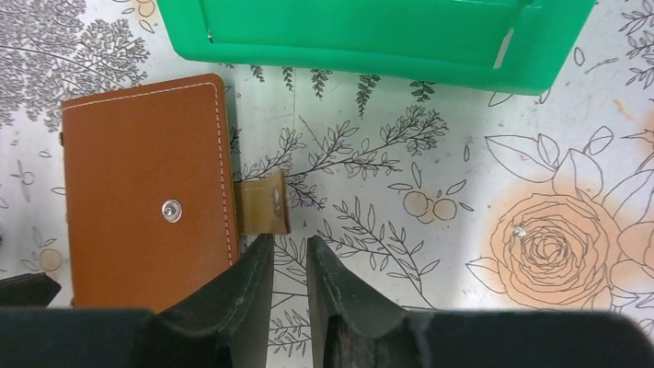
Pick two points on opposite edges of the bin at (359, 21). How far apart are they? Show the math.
True size ≈ 11.8 cm
Opposite edges: (168, 33), (579, 33)
Size in pixels = 579 − 168 = 411 px
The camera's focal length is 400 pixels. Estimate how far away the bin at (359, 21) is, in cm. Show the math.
Depth = focal length × true size ÷ size in pixels = 400 × 11.8 ÷ 411 = 11.5 cm
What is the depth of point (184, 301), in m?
0.085
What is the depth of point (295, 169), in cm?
16.0
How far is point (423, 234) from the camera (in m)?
0.148
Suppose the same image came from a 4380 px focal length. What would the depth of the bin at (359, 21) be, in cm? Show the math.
Depth = focal length × true size ÷ size in pixels = 4380 × 11.8 ÷ 411 = 125.8 cm
